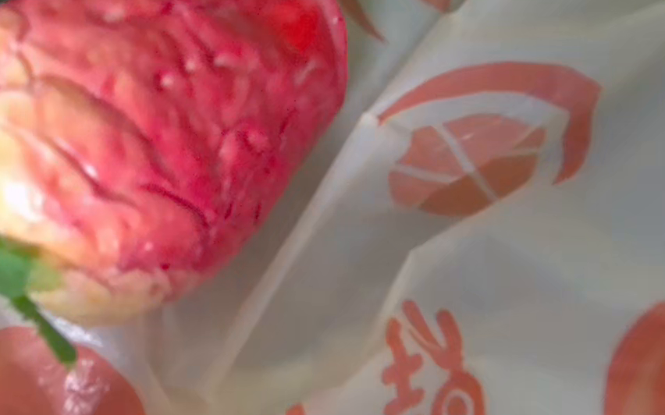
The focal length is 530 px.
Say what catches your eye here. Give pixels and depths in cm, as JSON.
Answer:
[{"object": "strawberry", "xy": [143, 124], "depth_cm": 6.4}]

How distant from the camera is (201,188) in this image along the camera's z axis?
0.071 metres

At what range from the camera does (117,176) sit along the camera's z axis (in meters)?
0.062

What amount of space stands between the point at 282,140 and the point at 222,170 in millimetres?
14

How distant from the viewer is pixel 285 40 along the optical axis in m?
0.085

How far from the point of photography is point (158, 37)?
67 mm

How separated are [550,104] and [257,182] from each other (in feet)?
0.183

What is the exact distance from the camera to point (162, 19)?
0.069 metres

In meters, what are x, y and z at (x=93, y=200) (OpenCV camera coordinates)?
(-0.029, -0.001, 0.060)

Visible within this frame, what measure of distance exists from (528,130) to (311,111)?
0.040 metres

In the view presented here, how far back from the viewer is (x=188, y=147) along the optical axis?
68 millimetres

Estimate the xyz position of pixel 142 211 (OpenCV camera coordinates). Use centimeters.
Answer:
(-2.4, 0.0, 6.4)

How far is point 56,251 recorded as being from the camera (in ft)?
0.195

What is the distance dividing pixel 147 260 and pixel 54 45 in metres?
0.028

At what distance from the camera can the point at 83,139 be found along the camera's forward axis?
59mm
